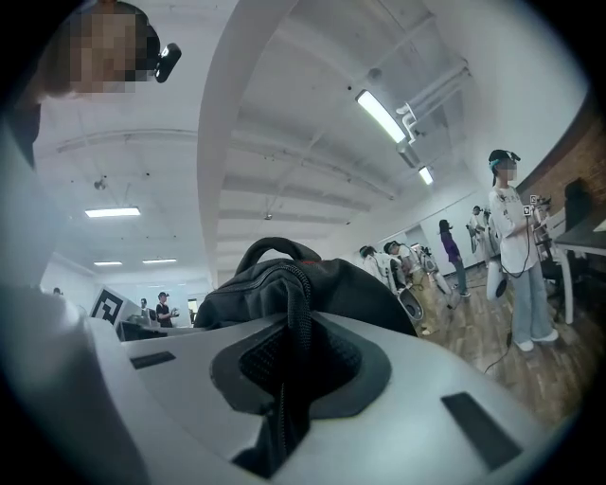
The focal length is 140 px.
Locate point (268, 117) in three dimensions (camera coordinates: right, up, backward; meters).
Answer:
(-0.536, 1.882, -1.749)

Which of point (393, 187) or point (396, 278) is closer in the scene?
point (396, 278)

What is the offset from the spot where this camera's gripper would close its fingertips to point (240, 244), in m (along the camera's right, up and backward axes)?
(-2.711, -0.087, -5.808)

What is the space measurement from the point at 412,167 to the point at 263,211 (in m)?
4.283

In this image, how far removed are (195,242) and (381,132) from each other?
6838 mm

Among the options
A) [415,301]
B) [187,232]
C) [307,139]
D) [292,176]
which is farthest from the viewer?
[187,232]

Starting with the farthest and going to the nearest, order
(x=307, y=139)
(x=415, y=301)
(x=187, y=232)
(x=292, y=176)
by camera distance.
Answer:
(x=187, y=232)
(x=292, y=176)
(x=307, y=139)
(x=415, y=301)

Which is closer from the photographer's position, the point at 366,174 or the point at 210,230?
the point at 210,230

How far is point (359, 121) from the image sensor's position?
6.579 feet

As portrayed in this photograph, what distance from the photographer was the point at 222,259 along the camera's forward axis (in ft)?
21.122

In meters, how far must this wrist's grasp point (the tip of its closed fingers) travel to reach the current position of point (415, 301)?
2.129

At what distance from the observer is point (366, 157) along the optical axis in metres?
2.942

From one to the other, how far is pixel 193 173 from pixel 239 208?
5.811 ft

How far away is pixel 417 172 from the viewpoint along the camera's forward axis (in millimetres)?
3596

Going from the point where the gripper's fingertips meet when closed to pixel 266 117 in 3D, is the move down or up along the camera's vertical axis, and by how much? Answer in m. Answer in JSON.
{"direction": "up", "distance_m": 1.929}

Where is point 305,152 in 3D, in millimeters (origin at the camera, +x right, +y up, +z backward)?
(30, 1632, -2393)

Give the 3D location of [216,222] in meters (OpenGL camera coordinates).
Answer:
(-1.084, 0.242, -1.612)

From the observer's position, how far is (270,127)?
1.903 meters

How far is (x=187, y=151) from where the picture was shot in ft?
5.977

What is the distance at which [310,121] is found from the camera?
6.367 ft

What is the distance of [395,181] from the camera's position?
4.053m

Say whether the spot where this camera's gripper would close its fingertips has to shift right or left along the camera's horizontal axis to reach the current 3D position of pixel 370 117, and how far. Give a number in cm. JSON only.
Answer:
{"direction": "right", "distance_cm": 118.5}

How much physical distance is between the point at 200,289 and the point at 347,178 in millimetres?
6838

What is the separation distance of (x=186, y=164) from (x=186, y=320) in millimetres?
5253

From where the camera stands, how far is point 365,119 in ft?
6.442

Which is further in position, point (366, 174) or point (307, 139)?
point (366, 174)

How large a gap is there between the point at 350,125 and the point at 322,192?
2.262 m
